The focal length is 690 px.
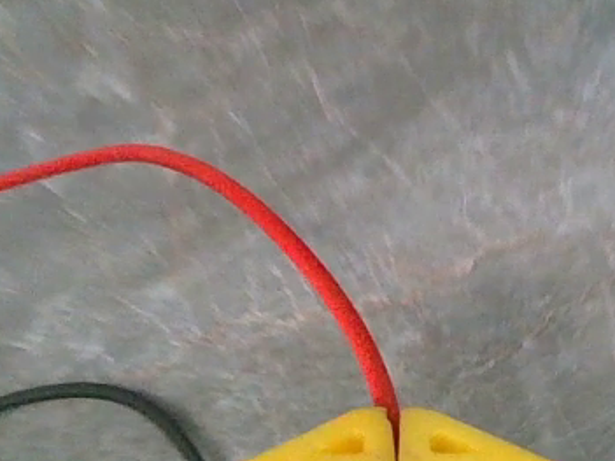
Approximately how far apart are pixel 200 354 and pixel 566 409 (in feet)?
0.256

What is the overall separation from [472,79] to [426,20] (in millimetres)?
18

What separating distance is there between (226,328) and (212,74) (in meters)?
0.059

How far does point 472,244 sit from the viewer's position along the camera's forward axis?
14.3 cm

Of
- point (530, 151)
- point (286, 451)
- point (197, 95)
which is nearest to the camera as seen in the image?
point (286, 451)

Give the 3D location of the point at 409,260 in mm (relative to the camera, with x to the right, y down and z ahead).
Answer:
(22, 6, 146)

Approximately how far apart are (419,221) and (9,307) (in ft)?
0.318

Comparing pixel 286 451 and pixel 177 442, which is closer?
pixel 286 451

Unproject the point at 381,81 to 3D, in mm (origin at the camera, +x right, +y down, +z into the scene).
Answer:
(17, -34, 153)

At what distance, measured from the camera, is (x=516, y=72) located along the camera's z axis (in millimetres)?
145

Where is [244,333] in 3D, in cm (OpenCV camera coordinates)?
(-1.3, 2.2, 15.3)

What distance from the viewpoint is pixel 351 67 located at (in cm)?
15.5

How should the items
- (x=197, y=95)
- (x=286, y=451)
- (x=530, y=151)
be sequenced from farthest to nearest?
(x=197, y=95)
(x=530, y=151)
(x=286, y=451)

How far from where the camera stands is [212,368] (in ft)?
0.506

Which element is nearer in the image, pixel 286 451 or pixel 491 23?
pixel 286 451

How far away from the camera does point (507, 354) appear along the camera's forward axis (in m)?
0.138

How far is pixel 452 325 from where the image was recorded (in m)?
0.141

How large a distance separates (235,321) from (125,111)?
0.189 ft

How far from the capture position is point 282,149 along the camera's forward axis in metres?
0.157

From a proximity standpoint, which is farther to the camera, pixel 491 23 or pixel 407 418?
pixel 491 23

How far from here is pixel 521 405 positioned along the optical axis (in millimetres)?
136

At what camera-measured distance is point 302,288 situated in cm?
15.1

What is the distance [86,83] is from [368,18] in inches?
2.79
